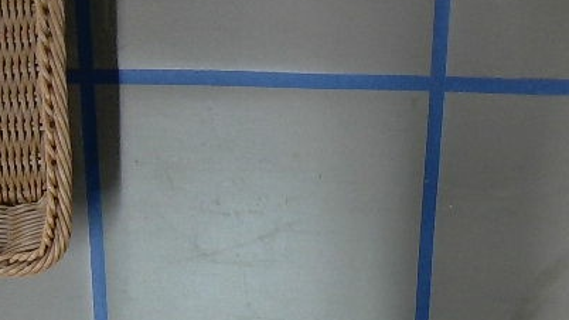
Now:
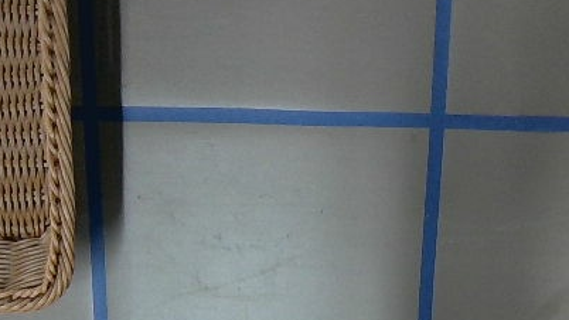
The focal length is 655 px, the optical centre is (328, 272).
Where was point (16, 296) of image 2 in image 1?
[13, 260]
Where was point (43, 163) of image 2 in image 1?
[39, 126]
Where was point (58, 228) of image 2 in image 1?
[55, 191]
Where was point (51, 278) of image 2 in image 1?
[49, 241]
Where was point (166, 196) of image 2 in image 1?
[163, 160]
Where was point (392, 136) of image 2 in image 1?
[392, 100]
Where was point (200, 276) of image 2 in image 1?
[198, 242]
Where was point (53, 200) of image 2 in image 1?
[49, 163]
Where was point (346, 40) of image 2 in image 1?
[345, 1]
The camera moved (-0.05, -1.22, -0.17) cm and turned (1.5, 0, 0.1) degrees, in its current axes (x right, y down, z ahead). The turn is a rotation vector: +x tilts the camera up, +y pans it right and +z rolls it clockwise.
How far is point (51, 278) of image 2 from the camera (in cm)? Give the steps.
Same point in image 1: (49, 241)
Lens distortion: small
Corrected for the turn = (49, 241) rotated by (-1.5, 0, -0.1) degrees = (49, 259)
Shift in y = 259 - 278 = -19 px
Pixels from centre = 259 - 272 = -13 px
Depth = (focal length · move down - pixels from centre · move ahead) / shift = (655 · (-1.22) - (-13) · (-0.17)) / (-19) = (-799.1 - 2.21) / (-19) = -801.31 / (-19) = 42.2 cm
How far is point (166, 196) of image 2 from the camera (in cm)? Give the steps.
Same point in image 1: (163, 160)
Lens distortion: small
Corrected for the turn = (163, 160) rotated by (-1.5, 0, -0.1) degrees = (163, 178)
Shift in y = 178 - 196 = -18 px
Pixels from centre = 178 - 272 = -94 px
Depth = (focal length · move down - pixels from centre · move ahead) / shift = (655 · (-1.22) - (-94) · (-0.17)) / (-18) = (-799.1 - 15.98) / (-18) = -815.08 / (-18) = 45.3 cm
